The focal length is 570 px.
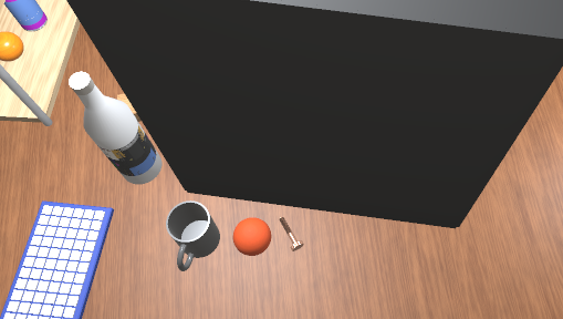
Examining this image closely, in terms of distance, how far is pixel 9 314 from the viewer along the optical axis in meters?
1.01

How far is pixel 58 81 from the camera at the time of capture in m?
1.21

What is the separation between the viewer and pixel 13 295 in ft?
3.36

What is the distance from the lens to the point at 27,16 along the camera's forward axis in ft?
3.98

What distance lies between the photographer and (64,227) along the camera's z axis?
3.517ft

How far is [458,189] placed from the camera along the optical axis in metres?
0.86

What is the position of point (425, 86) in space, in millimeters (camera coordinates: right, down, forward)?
(162, -82, 623)

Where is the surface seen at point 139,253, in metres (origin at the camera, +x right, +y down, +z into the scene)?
(-0.248, 0.166, 1.055)

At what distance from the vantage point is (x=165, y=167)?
1122 mm

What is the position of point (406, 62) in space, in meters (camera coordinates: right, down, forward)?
(0.133, -0.103, 0.589)

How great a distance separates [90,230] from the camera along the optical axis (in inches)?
41.81

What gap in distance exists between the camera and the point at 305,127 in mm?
769
